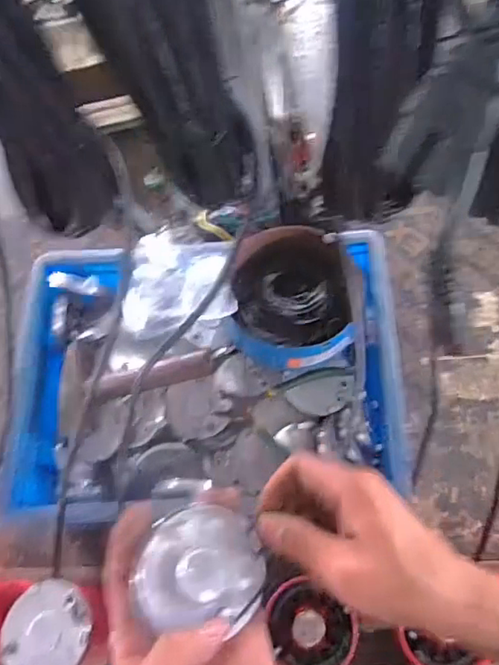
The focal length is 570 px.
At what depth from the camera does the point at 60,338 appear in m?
0.662

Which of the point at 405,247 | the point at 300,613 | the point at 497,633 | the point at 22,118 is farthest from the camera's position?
the point at 405,247

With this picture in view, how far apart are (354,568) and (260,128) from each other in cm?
27.0

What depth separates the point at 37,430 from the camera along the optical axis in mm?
642

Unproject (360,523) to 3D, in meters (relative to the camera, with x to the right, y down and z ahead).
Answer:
(0.064, 0.108, 0.325)

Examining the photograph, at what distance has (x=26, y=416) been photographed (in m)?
0.641

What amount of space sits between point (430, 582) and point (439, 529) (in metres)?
0.370

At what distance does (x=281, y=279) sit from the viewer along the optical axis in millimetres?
597

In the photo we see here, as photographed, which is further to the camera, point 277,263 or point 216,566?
point 277,263

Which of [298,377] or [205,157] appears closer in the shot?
[205,157]

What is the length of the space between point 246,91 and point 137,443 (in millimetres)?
409

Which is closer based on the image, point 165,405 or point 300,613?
point 300,613

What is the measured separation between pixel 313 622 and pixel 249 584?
0.180 m

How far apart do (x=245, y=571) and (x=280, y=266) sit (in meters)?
0.329

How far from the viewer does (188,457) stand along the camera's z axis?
66.2 centimetres

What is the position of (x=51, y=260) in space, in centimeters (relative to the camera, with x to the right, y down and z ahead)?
(-22.5, -8.4, 66.3)

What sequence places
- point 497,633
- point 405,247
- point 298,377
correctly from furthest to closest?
point 405,247 → point 298,377 → point 497,633

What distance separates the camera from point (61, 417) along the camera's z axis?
2.040 feet

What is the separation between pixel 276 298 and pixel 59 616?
1.135ft

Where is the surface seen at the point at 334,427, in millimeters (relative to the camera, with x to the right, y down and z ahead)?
(88, 98, 591)

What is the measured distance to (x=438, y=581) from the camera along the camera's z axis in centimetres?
31.1

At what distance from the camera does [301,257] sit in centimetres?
59.7

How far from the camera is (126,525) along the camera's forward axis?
0.346 meters
